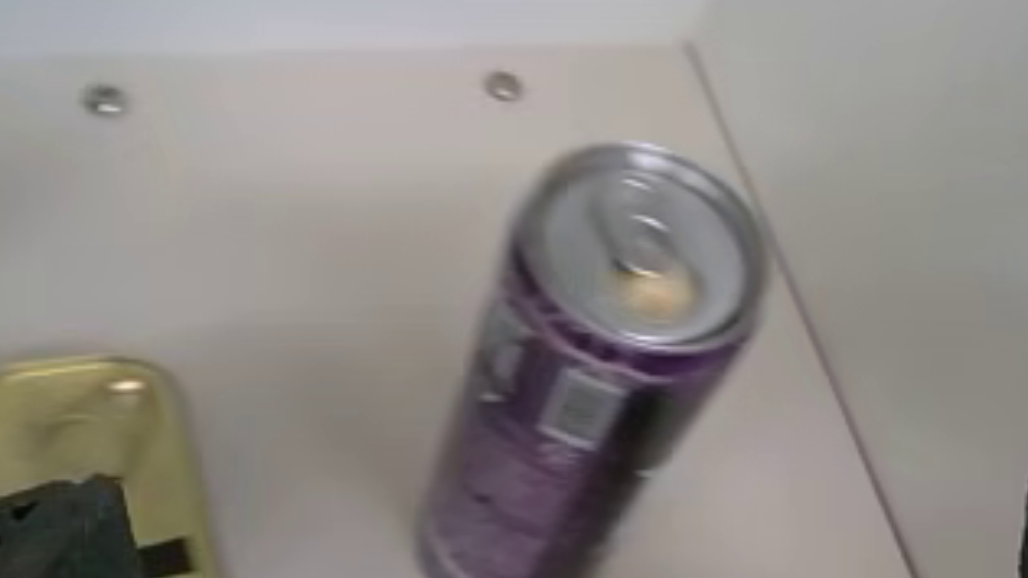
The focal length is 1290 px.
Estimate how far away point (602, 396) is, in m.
0.271
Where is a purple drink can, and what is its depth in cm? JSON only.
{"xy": [631, 272], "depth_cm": 26.9}
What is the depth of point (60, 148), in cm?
41.9
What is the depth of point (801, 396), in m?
0.462
